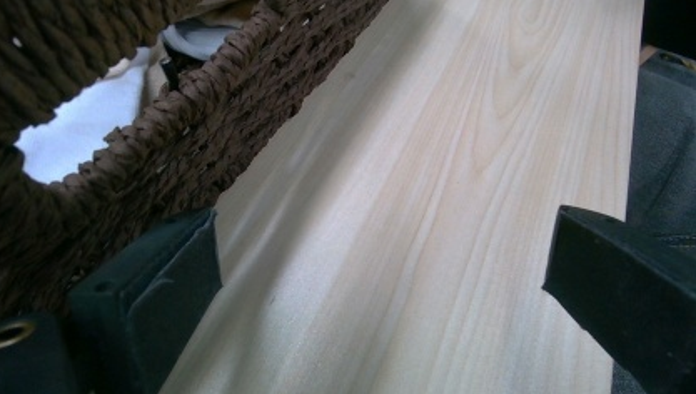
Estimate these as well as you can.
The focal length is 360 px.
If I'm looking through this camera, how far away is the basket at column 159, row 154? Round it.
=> 10 cm
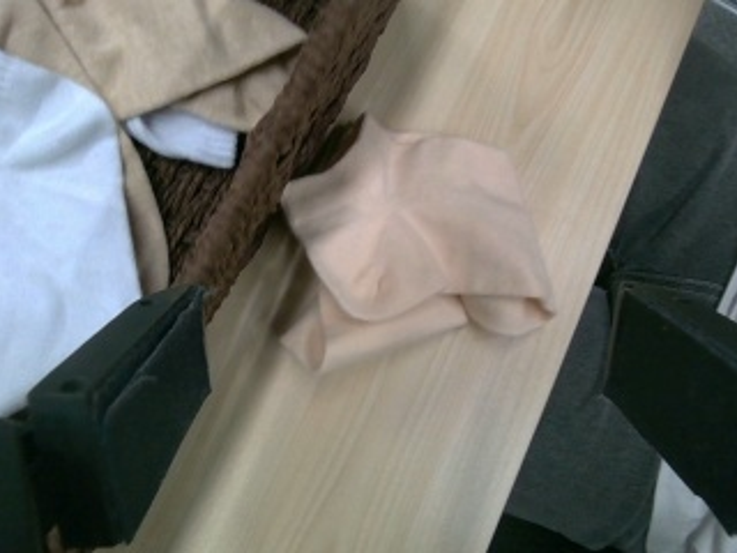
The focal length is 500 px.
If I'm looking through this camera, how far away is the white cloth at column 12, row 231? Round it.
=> 19 cm
